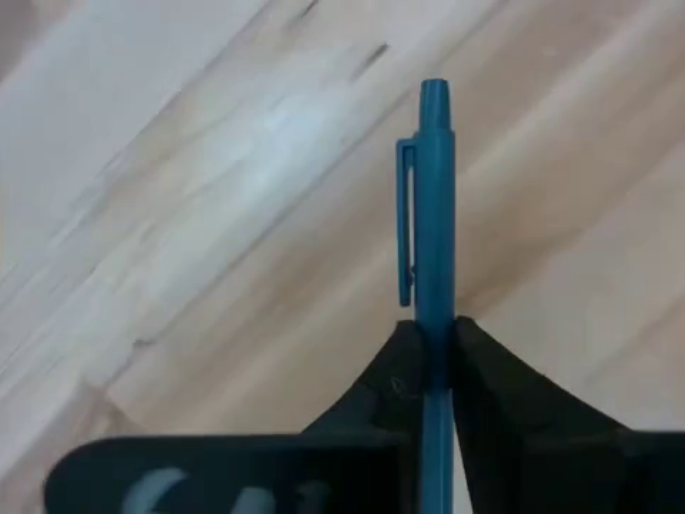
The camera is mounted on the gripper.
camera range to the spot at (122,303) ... 17.7 cm
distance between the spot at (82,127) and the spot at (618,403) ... 21.8 cm
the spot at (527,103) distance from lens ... 15.4 cm
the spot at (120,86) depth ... 16.8 cm
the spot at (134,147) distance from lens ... 17.0 cm
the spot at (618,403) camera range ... 16.1 cm
